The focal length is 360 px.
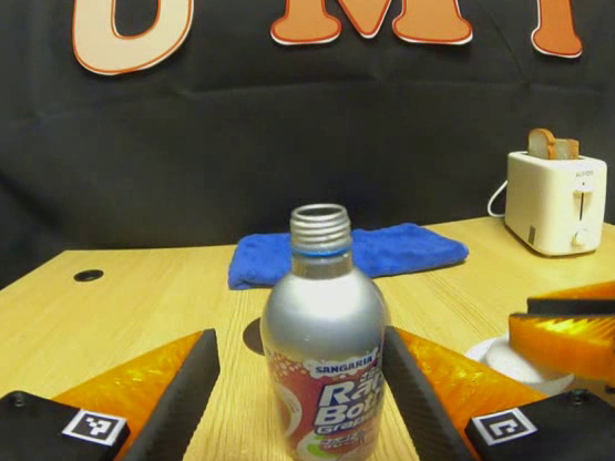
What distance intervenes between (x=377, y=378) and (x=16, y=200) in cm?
77.7

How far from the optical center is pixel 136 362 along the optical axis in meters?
0.12

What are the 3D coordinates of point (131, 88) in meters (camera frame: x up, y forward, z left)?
(0.277, 0.521, 0.312)

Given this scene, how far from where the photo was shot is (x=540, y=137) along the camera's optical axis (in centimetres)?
48.1

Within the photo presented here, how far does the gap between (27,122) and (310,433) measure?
75.8cm

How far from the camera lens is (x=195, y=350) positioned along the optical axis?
0.438 feet

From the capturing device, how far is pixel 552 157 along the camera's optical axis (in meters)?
0.45

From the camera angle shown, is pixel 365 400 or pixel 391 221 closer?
pixel 365 400

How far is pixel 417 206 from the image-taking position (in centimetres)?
63.7

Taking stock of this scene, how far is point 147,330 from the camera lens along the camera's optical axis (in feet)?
1.20

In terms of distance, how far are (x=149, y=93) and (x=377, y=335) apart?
1.906 ft

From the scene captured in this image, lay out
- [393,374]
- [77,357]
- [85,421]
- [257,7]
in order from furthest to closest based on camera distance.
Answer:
[257,7] → [77,357] → [393,374] → [85,421]

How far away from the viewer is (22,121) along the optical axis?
514 millimetres

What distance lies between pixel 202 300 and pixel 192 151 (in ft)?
0.97

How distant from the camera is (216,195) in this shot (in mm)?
602

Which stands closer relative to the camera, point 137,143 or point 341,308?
point 341,308

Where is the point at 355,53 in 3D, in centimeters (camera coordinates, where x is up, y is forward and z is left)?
(32.5, 51.0, -8.2)
